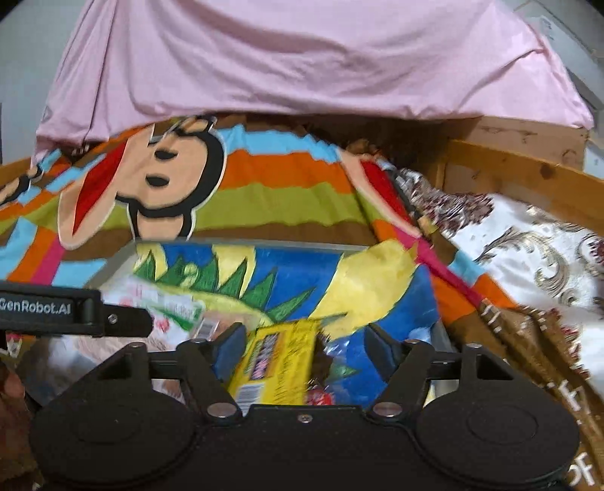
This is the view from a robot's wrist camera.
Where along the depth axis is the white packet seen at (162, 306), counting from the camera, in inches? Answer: About 9.9in.
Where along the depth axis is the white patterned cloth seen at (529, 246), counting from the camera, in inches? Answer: About 10.2in.
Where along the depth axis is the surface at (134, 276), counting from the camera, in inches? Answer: About 12.4in.
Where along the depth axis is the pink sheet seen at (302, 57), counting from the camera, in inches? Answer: About 19.3in.
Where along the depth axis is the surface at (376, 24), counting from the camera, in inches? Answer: About 16.9in.
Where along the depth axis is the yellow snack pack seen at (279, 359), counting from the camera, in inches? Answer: About 7.2in.
